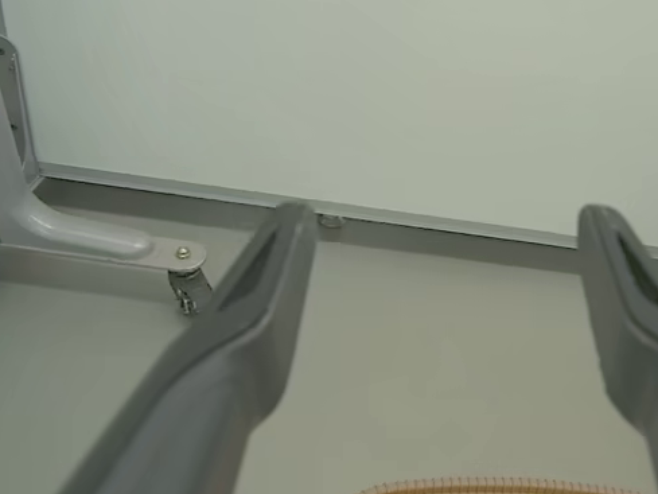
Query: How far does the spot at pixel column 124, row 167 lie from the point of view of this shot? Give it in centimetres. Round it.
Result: 85
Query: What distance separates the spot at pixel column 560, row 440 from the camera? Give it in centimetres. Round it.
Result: 69
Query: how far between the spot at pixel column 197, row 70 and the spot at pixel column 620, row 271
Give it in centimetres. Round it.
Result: 72
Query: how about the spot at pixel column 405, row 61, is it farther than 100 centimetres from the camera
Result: no
